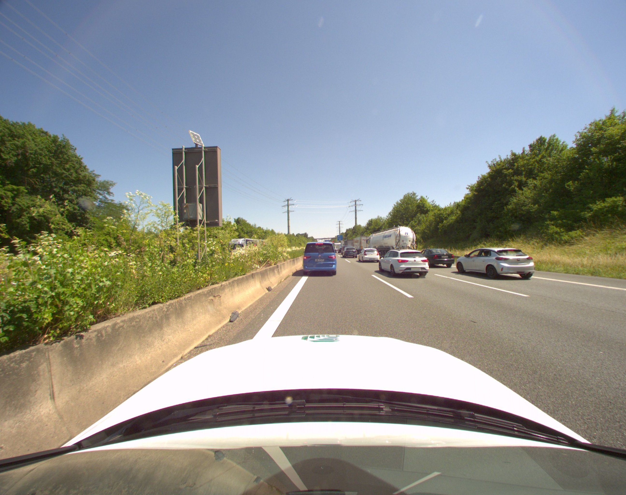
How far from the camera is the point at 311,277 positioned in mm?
12032

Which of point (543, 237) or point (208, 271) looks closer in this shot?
point (208, 271)

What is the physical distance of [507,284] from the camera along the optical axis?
920cm

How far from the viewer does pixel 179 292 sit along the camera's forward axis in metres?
3.68

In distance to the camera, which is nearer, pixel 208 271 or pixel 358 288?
pixel 208 271

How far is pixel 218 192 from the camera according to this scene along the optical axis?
6.24m

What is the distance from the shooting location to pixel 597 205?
60.4 ft

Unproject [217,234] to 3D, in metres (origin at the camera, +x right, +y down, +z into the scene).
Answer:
(-3.04, -0.36, 7.15)

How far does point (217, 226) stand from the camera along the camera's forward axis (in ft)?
20.4

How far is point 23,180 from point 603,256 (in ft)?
197

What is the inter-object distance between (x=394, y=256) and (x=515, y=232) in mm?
20369

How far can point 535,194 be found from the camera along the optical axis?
24554 millimetres

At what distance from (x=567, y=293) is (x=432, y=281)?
402 centimetres

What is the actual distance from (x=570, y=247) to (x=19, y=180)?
60.9 metres

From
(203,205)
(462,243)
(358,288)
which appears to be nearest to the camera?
(203,205)

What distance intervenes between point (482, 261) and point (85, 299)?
46.2ft

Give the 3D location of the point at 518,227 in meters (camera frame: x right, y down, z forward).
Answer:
(20.73, -1.86, 24.15)

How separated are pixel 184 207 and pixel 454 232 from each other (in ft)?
126

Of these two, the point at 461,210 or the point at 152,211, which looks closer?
the point at 152,211

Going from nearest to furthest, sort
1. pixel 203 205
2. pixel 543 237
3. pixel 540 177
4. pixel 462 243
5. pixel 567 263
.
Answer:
pixel 203 205
pixel 567 263
pixel 543 237
pixel 540 177
pixel 462 243

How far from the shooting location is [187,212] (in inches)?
233

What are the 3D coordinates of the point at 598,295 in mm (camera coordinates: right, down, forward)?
(8219, 1436, 6852)

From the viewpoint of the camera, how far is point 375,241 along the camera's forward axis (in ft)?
111
